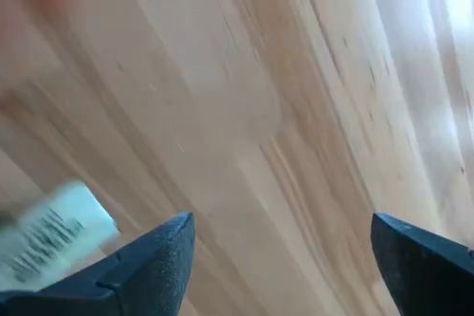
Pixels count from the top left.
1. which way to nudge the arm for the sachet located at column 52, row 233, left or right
My answer: left.
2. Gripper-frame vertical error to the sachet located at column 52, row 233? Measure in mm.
You'd move 22 mm down.
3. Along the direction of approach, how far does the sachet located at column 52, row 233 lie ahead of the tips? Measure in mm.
It's 28 mm.
